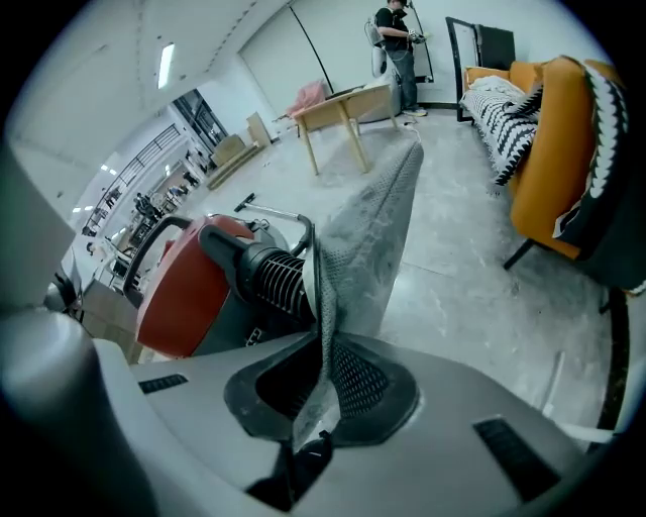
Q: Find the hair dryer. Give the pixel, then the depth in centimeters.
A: I don't see the hair dryer anywhere in the frame.
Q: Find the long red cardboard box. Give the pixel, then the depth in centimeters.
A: The camera can't see the long red cardboard box from here.
